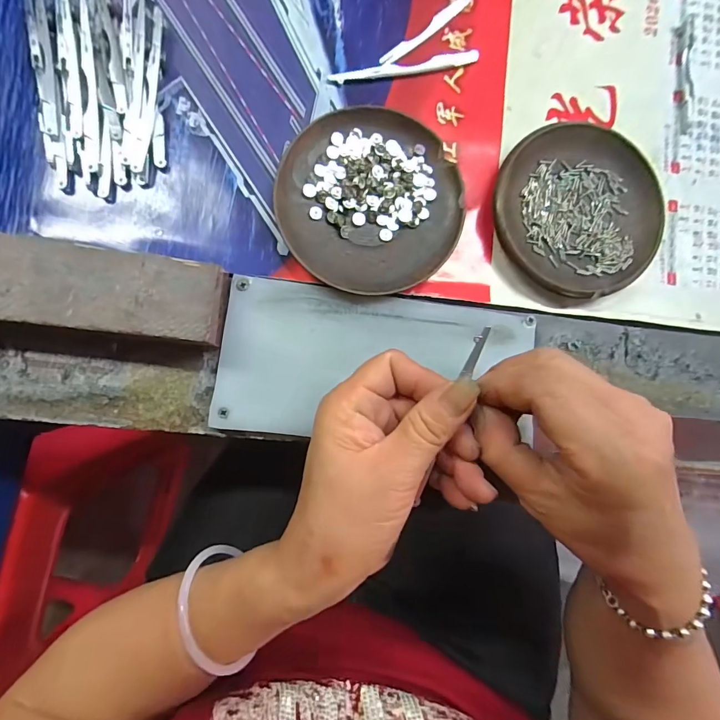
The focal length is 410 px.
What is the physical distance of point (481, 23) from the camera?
281 millimetres

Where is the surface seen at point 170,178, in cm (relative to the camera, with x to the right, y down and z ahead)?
(-12.0, -11.4, 25.6)

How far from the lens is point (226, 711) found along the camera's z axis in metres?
0.212

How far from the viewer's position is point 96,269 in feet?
0.715

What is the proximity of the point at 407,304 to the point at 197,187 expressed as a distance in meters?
0.153

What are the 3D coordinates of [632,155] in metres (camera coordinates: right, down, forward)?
(0.183, -0.138, 0.273)

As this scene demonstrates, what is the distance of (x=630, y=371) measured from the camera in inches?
11.03

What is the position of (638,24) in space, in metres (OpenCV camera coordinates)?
(0.203, -0.244, 0.295)

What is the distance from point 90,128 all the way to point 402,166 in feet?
0.624

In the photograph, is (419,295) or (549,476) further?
(419,295)

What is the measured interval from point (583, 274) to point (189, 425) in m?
0.273

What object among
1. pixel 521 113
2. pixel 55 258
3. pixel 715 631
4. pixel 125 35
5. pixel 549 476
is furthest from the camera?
pixel 715 631

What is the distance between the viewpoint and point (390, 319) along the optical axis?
255 millimetres

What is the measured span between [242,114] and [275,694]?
350mm

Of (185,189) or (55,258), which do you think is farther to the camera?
(185,189)

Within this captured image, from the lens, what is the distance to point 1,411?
0.237 metres

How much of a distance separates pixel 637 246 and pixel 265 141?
25.5 cm

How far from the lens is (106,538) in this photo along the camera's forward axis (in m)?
0.885

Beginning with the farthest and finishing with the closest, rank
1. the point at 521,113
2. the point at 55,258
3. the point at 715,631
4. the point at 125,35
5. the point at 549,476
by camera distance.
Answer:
the point at 715,631, the point at 521,113, the point at 125,35, the point at 55,258, the point at 549,476

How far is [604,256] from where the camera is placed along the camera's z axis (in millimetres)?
272

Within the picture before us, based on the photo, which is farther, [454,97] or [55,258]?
[454,97]

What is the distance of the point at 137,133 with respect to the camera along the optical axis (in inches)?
9.64

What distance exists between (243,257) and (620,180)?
0.846 feet
